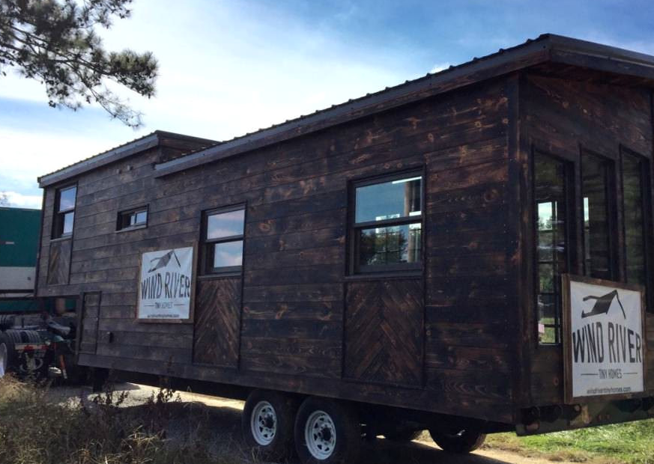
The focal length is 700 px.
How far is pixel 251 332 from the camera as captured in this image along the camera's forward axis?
27.4 ft

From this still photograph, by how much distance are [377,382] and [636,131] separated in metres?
3.95

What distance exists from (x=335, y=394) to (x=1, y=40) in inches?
255

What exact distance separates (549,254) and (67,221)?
967 cm

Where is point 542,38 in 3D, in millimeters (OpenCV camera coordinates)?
(1782, -1599, 5777)

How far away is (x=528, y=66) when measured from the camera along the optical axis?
230 inches

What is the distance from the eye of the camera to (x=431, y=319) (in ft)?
20.8

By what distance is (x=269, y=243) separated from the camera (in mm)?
8360

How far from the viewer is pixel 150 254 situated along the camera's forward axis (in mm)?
10305

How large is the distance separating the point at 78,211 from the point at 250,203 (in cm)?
513

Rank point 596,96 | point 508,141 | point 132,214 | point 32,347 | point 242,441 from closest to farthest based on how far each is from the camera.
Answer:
point 508,141 < point 596,96 < point 242,441 < point 132,214 < point 32,347

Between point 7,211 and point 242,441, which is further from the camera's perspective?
point 7,211

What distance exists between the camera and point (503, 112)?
6.04m

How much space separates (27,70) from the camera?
9.65 metres

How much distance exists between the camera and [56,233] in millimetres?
13282

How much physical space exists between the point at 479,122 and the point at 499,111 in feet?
0.71

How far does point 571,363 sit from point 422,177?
2184mm

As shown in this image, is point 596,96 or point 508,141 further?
point 596,96

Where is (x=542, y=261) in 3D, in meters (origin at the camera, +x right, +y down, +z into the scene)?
(1.93, 0.27, 6.26)

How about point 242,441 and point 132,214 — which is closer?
point 242,441

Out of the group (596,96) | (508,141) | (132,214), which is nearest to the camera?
(508,141)

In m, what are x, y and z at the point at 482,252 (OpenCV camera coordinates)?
(1.34, 0.18, 6.02)

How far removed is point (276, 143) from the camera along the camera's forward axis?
8.45 metres
